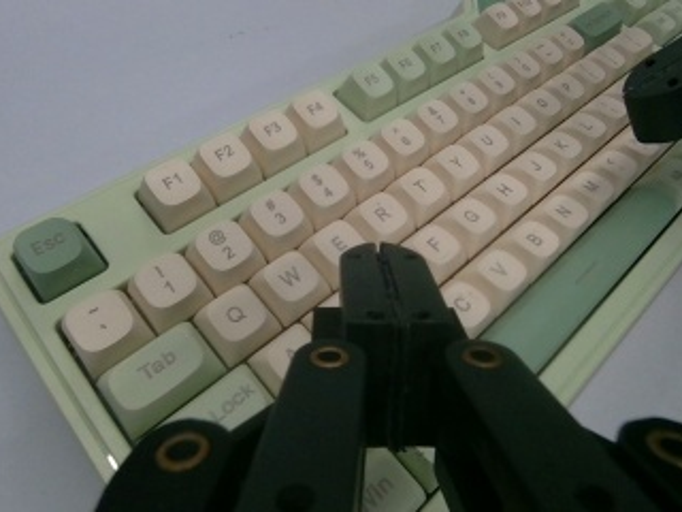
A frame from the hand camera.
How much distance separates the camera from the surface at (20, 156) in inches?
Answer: Estimated at 7.4 inches.
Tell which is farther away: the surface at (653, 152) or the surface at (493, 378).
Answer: It's the surface at (653, 152).
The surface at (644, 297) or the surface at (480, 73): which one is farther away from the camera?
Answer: My answer is the surface at (480, 73).
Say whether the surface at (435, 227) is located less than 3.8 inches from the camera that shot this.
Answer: no
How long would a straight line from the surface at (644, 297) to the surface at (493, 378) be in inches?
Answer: It's about 4.7 inches.
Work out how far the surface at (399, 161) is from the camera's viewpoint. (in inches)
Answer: About 6.4 inches.
